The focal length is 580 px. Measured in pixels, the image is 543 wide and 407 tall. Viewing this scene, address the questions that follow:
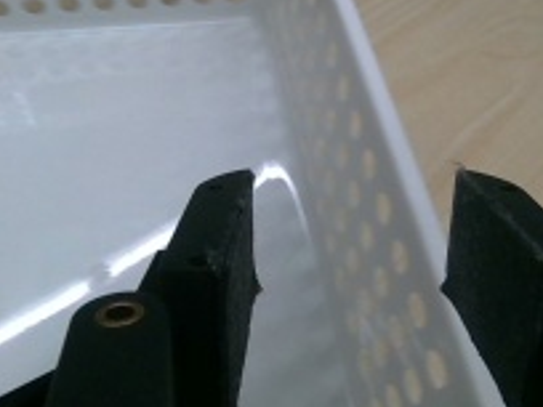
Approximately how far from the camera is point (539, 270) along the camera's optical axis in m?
0.071

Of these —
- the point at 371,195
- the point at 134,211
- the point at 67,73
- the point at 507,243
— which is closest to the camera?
the point at 507,243

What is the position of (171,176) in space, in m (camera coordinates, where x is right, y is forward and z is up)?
(-0.038, 0.223, 0.010)

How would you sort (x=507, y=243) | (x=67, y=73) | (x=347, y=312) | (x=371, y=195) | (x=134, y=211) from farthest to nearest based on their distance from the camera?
(x=67, y=73) > (x=134, y=211) > (x=347, y=312) > (x=371, y=195) > (x=507, y=243)

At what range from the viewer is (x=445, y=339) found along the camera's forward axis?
0.107 m

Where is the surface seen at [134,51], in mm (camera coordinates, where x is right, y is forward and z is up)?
(-60, 254, 67)

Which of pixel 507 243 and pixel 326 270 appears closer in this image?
pixel 507 243

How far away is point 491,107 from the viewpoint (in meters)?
0.253

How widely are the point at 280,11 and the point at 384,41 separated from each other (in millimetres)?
60

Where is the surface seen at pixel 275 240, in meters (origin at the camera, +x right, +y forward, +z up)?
(0.002, 0.212, -0.013)

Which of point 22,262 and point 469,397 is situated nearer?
point 469,397

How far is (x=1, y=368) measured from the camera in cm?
18.4

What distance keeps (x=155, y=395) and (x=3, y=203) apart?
0.584 ft

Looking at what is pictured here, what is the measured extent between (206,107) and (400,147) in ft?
0.384

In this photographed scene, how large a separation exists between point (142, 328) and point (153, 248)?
142mm

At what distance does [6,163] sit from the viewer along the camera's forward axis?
221mm

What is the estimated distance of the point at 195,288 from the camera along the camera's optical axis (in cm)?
7.4

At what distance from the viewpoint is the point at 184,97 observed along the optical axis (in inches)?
9.59

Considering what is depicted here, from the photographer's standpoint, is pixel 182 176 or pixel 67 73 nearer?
pixel 182 176

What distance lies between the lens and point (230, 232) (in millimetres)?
82

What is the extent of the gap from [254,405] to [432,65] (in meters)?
0.171

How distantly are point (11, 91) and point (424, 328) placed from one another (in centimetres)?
19.5

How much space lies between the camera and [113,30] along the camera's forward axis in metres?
0.261
